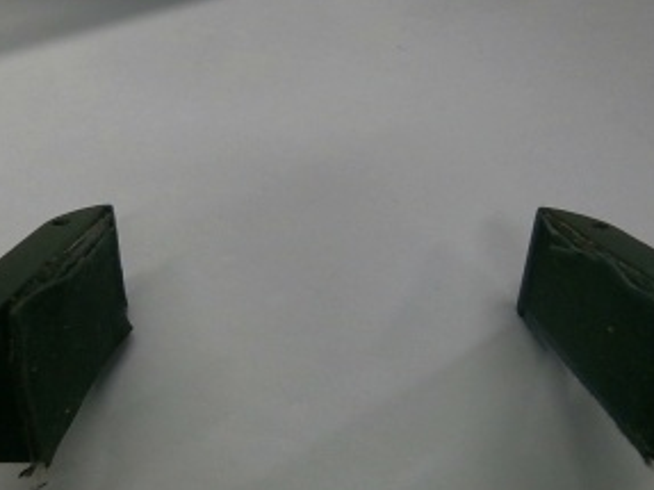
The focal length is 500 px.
Input: Can you tell me which is farther away, the surface at x=450, y=90 or the surface at x=213, y=422?
Output: surface at x=450, y=90
Input: Depth to the surface at x=149, y=245, please. (in cm) Digits only.
Output: 10.9
Input: Can you measure the surface at x=51, y=411 to the surface at x=390, y=434? (in cm) Digits only.
Output: 5.7
Input: Distance from camera to the surface at x=51, y=411: does it exceed 3 cm? Write 1 for yes and 0 for no.
Output: 1
Input: what is distance between the surface at x=477, y=279 and the surface at x=450, y=90
(in cm) Digits only.
Output: 6.3
Input: Camera distance of the surface at x=468, y=304? (in cm) Digits only.
Output: 10.8
Input: Can you tell how far the surface at x=390, y=434 is from the camera? (in cm) Digits only.
Output: 9.1
